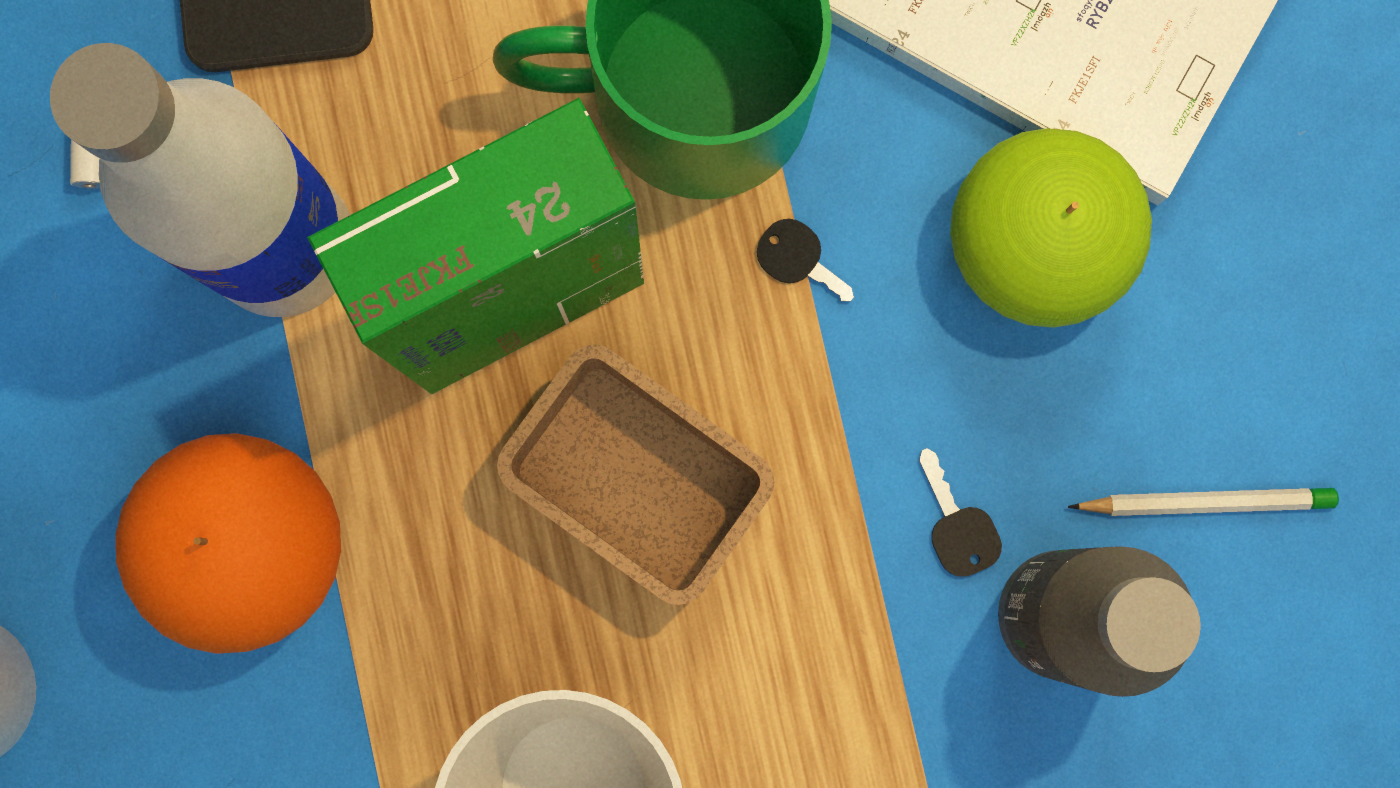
Input: The bottle located at x=200, y=178 to the pencil located at x=1213, y=502, how far?
[A] 40 centimeters
[B] 11 centimeters
[C] 21 centimeters
Output: A
Input: The spot at x=956, y=295 to the mug located at x=689, y=84, how far?
[A] 14 centimeters
[B] 8 centimeters
[C] 23 centimeters
[D] 5 centimeters
Output: A
Input: The spot at x=674, y=75 to the spot at x=137, y=564, how far?
[A] 56 centimeters
[B] 28 centimeters
[C] 14 centimeters
Output: B
